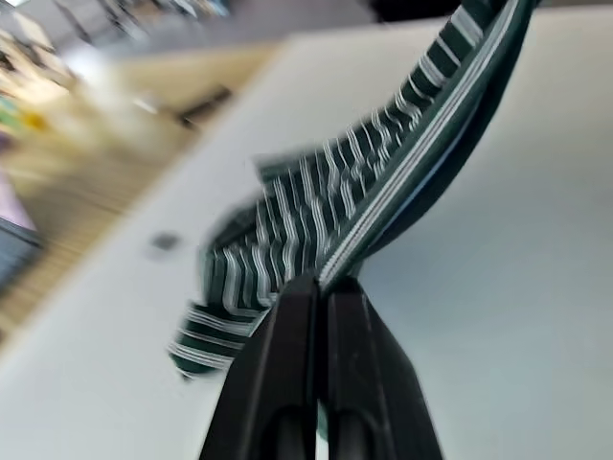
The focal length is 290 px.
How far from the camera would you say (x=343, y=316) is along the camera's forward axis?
0.219 ft

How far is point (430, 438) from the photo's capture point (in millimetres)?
50

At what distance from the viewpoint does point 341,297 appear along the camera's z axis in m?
0.072

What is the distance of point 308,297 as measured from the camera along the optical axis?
0.073m
